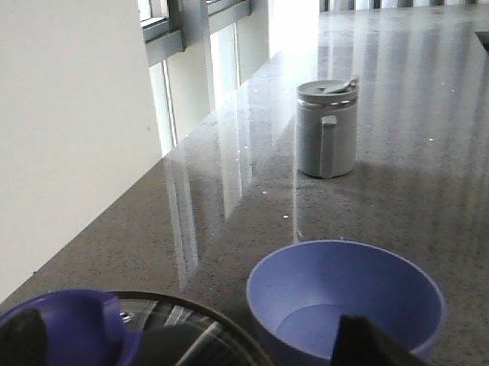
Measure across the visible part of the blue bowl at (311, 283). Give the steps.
True size ≈ 14.6 cm
Edges: (259, 336), (429, 276)
Apparent size = √((429 - 259)² + (336 - 276)²) = 180 px
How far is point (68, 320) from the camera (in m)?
0.188
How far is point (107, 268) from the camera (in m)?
0.537
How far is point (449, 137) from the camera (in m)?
0.780
